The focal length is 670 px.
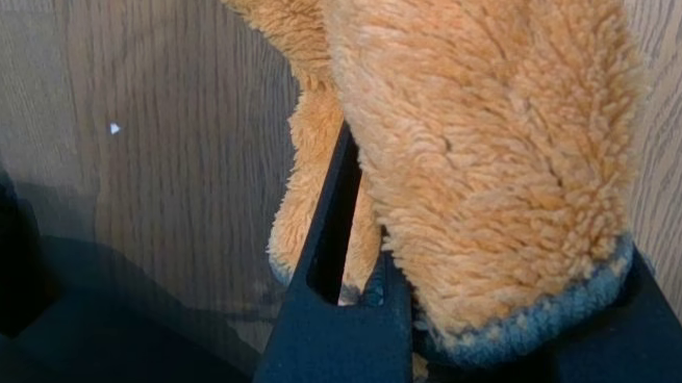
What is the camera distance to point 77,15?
1.487 feet

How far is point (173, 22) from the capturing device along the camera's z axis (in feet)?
1.467

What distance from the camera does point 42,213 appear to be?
539mm

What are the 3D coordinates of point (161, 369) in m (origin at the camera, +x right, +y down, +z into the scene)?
(-0.128, 0.126, 0.503)

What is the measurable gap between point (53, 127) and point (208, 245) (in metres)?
0.143

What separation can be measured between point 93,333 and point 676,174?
0.431 metres

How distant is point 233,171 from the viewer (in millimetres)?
499

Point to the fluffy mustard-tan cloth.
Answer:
(456, 55)

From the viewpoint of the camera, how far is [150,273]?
0.553m

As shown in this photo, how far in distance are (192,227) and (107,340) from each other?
98mm

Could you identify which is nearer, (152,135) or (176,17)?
(176,17)

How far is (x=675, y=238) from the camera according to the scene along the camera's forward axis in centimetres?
48.8

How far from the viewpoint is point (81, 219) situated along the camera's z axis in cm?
53.6

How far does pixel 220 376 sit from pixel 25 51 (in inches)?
11.05

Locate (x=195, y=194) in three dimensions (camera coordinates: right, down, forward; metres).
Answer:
(-0.109, 0.000, 0.512)

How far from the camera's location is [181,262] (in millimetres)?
545
